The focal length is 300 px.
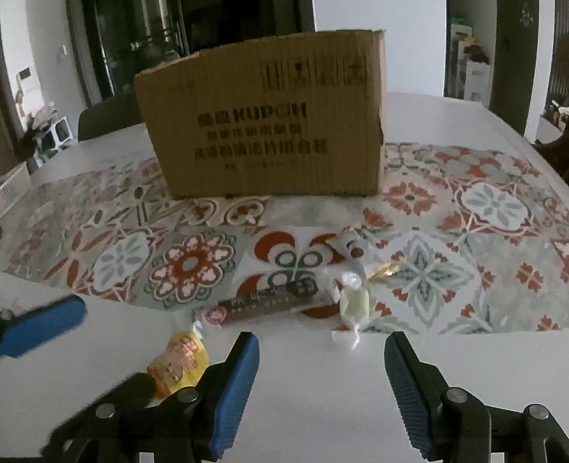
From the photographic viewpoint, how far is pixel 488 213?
9.03 inches

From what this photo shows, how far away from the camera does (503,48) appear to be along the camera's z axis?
6.588ft

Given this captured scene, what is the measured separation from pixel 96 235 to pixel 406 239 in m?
0.344

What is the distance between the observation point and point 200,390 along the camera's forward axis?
79mm

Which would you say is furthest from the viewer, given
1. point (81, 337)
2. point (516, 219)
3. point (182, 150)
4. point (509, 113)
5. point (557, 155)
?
point (509, 113)

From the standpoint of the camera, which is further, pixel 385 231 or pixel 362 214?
pixel 362 214

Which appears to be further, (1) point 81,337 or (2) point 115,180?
(2) point 115,180

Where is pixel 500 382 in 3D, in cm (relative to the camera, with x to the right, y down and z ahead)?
(12.0, 8.4, 11.7)

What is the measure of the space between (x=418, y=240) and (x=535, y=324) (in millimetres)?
114

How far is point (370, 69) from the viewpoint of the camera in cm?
19.3

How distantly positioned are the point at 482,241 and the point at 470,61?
11.462 feet

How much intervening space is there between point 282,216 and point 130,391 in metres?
0.201

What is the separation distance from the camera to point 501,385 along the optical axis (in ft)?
0.379

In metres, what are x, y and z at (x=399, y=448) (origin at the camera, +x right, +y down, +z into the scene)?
(0.053, 0.105, 0.107)

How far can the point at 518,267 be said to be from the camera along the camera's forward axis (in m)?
0.175

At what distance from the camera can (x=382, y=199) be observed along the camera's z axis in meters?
0.266

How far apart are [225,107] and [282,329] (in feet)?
0.622

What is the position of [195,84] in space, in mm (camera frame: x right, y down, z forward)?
(-81, -131, 232)

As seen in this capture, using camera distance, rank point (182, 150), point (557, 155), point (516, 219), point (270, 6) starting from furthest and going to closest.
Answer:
point (270, 6) > point (557, 155) > point (182, 150) > point (516, 219)

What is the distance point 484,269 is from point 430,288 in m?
0.051

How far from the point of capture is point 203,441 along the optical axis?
0.061 m

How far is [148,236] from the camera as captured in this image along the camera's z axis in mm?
285

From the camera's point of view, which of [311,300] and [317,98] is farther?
[317,98]
